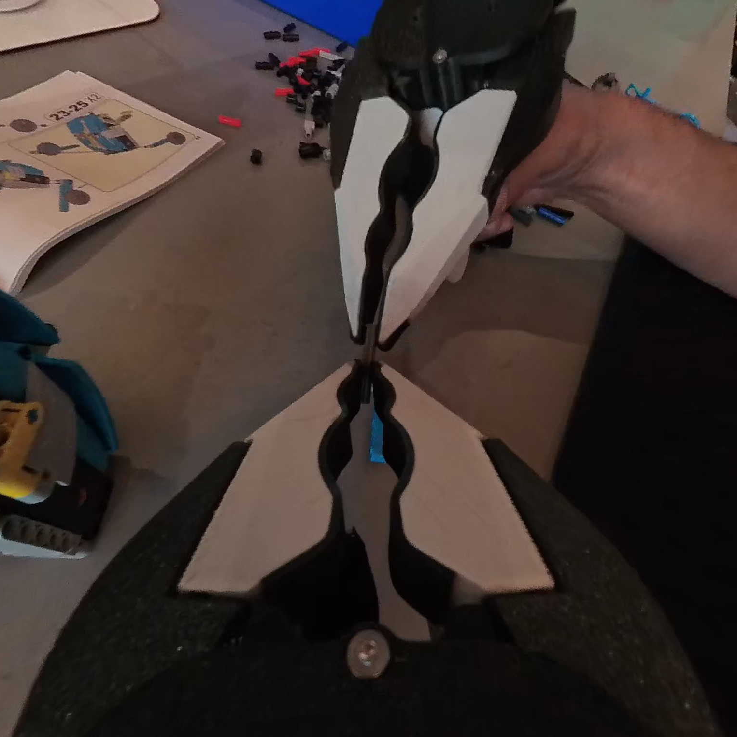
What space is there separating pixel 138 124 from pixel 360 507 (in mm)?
315

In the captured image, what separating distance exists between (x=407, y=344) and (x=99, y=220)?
203mm

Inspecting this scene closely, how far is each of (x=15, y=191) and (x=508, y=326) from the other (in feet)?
0.997

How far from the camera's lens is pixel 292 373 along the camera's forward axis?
0.216 m

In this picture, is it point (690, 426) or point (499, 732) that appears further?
point (690, 426)

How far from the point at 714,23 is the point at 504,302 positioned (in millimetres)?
929

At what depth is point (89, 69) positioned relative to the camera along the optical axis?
331 millimetres

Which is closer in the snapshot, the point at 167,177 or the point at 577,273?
the point at 167,177

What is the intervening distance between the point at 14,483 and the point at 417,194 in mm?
197

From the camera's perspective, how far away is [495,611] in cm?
5.7

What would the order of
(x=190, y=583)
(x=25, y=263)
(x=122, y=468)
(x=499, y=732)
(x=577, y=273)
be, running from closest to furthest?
(x=499, y=732) → (x=190, y=583) → (x=122, y=468) → (x=25, y=263) → (x=577, y=273)

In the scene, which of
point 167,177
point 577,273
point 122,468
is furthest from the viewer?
point 577,273

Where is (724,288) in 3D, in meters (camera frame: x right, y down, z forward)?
(0.254, -0.055, 0.280)

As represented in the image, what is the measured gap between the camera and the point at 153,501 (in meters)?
0.169

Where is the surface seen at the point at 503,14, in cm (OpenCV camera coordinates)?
(5.0, -12.9, 15.5)

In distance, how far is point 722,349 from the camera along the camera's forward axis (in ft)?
0.844

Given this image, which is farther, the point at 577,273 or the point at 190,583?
the point at 577,273

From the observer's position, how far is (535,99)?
5.75 inches

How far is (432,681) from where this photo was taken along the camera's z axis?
0.045 meters

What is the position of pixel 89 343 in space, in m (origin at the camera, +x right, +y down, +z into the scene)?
(-0.144, -0.011, 0.205)

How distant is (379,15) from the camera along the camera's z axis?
0.583 ft

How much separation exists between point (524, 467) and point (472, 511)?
1.9 centimetres

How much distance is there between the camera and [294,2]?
43.4cm
